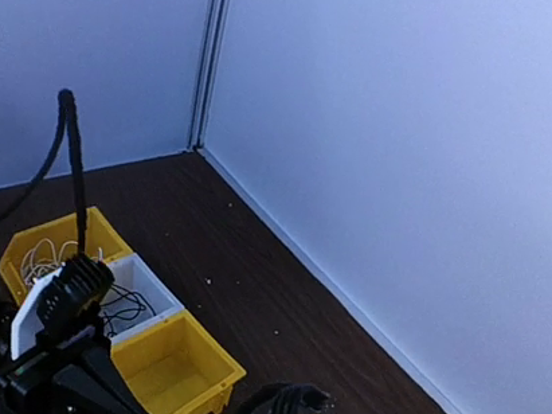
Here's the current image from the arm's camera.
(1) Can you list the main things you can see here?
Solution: bins, cables, gripper parts, dark wood-look surface, pale walls
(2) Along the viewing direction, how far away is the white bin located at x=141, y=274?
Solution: Maybe 61.3 cm.
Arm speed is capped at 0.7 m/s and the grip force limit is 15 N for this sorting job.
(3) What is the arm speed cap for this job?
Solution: 0.7 m/s
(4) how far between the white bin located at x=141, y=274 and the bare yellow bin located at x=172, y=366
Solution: About 13.3 cm.
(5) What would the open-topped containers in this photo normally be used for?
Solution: holding and sorting small items
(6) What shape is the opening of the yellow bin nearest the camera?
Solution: Its opening is roughly rectangular.
